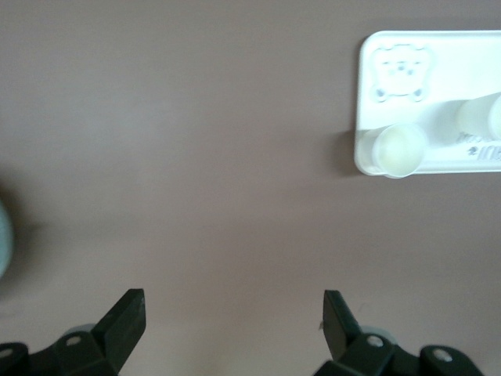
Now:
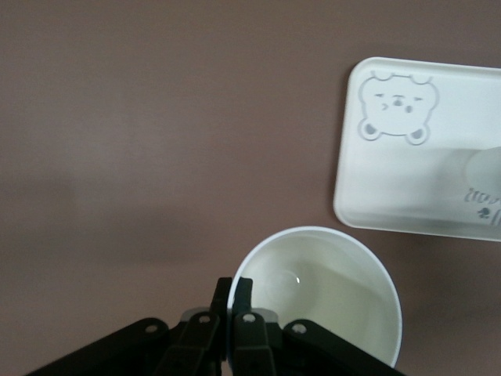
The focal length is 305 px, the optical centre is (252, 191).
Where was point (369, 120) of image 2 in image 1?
[378, 85]
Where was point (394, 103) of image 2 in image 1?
[398, 68]
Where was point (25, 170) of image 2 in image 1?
[91, 162]
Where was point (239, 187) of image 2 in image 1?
[277, 154]
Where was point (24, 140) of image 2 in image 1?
[86, 136]
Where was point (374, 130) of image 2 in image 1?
[383, 93]
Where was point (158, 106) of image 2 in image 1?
[201, 92]
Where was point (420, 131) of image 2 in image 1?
[420, 89]
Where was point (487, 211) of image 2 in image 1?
[474, 149]
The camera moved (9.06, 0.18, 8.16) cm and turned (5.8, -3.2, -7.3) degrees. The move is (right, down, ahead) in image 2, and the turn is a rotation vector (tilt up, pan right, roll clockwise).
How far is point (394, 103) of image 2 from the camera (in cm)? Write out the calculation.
In image 1: (398, 68)
Lens distortion: small
Without the rotation = (398, 68) rotated by (-5.8, 3.2, 7.3) degrees = (427, 120)
Disparity in x = 427 - 394 = 33 px
Pixels from centre = 427 - 252 = 175 px
Depth = (focal length * move right - pixels from centre * move ahead) / disparity = (305 * 9.06 - 175 * 8.16) / 33 = (2763.3 - 1428) / 33 = 1335.3 / 33 = 40.5 cm
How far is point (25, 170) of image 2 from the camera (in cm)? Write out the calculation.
In image 1: (91, 162)
Lens distortion: small
Without the rotation = (91, 162) rotated by (-5.8, 3.2, 7.3) degrees = (116, 175)
Disparity in x = 116 - 25 = 91 px
Pixels from centre = 116 - 252 = -136 px
Depth = (focal length * move right - pixels from centre * move ahead) / disparity = (305 * 9.06 - (-136) * 8.16) / 91 = (2763.3 - (-1109.76)) / 91 = 3873.06 / 91 = 42.6 cm
